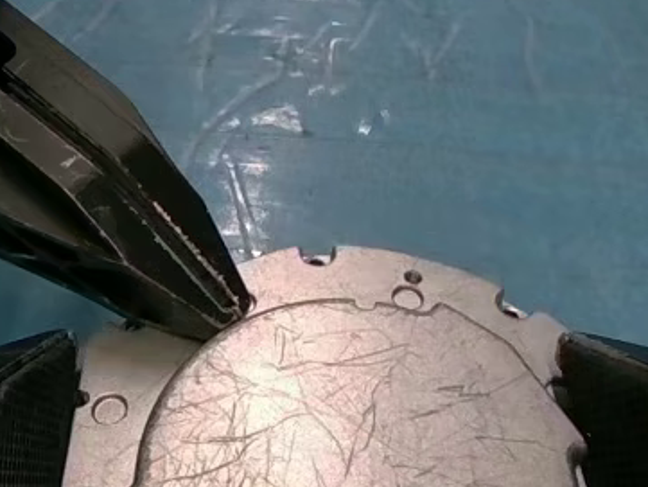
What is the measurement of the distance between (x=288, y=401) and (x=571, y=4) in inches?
9.65

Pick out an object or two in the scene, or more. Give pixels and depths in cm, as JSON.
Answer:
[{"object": "lid", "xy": [354, 477], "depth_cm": 7.7}]

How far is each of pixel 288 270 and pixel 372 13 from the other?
0.179 meters

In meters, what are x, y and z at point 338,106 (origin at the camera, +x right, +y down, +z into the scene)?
(0.004, -0.042, 0.222)

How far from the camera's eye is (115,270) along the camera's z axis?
0.318 ft

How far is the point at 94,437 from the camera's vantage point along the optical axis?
8.5cm

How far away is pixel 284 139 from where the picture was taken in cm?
20.9

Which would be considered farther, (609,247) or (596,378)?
(609,247)

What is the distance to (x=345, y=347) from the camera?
9.1 centimetres

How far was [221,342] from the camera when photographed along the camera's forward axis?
0.089 m

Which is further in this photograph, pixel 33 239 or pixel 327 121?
pixel 327 121

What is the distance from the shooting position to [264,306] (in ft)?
0.332

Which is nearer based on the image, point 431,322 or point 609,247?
point 431,322

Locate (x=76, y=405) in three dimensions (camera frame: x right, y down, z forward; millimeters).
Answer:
(-32, 21, 88)

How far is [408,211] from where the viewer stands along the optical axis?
0.195 meters

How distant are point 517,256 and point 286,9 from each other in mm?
128

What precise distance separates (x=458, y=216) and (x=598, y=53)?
10.3 centimetres

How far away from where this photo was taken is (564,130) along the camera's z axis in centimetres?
22.6
